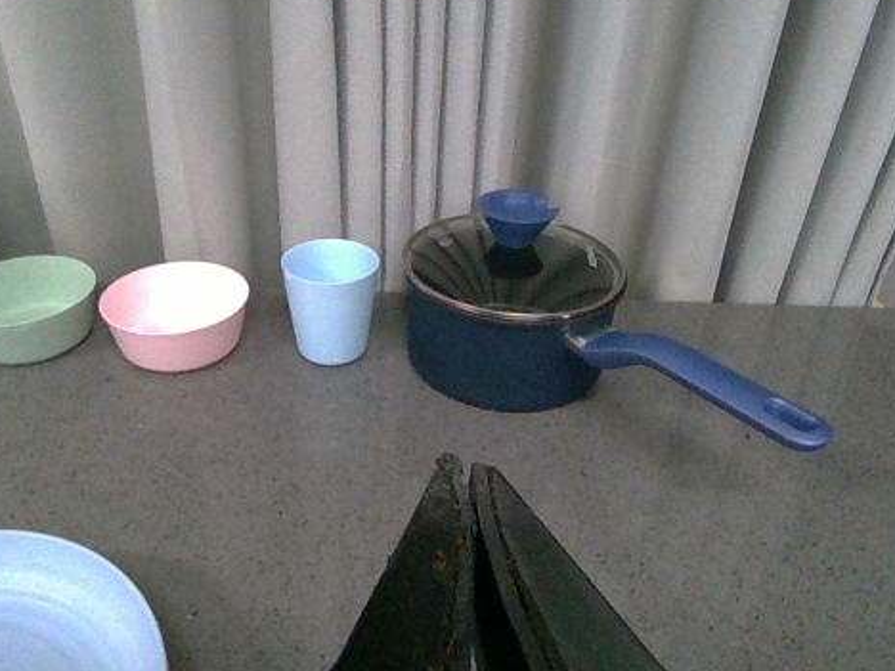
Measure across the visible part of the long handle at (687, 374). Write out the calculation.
Actual span ≈ 17.6 cm
Endpoints: (568, 326), (832, 434)
Apparent span = √((832 - 568)² + (434 - 326)²) = 285 px
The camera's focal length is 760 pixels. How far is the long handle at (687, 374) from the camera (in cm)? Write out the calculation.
Distance from the camera = focal length · actual span / apparent span = 760 · 17.6 / 285 = 46.9 cm
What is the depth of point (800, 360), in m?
0.623
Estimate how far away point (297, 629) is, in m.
0.391
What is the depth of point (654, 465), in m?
0.510
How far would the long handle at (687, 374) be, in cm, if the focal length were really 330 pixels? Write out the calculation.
Distance from the camera = focal length · actual span / apparent span = 330 · 17.6 / 285 = 20.4 cm
